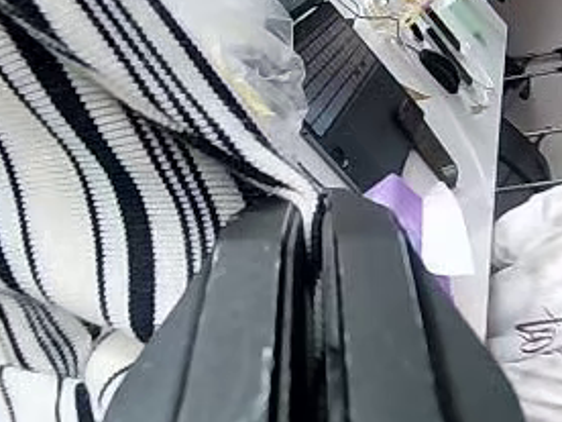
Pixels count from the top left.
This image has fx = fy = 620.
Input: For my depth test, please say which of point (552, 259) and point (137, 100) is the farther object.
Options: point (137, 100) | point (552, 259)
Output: point (552, 259)
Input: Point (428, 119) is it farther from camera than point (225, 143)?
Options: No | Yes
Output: Yes
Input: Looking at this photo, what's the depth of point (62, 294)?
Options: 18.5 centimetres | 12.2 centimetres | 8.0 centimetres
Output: 12.2 centimetres
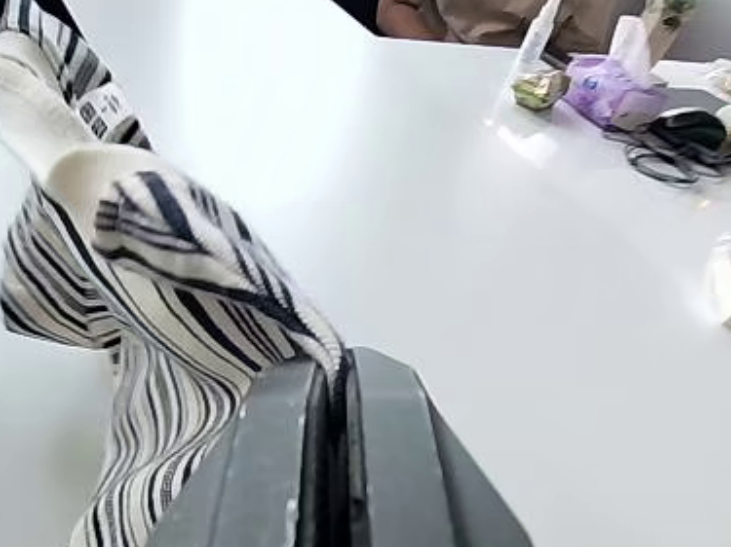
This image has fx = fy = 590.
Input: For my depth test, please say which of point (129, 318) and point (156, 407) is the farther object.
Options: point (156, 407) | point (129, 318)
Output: point (156, 407)
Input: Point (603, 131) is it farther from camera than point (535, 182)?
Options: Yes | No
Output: Yes
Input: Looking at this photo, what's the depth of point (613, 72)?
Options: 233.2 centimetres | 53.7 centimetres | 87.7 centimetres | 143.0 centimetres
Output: 87.7 centimetres
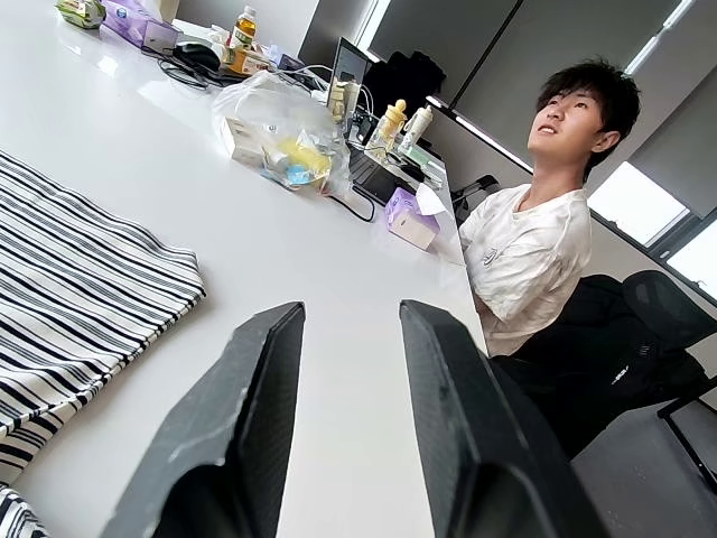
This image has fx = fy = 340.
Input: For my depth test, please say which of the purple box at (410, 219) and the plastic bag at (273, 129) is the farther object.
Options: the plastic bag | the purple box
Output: the purple box
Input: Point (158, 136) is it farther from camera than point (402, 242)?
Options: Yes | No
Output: No
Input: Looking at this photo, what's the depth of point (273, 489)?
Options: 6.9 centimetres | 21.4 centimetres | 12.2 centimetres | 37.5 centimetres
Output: 6.9 centimetres
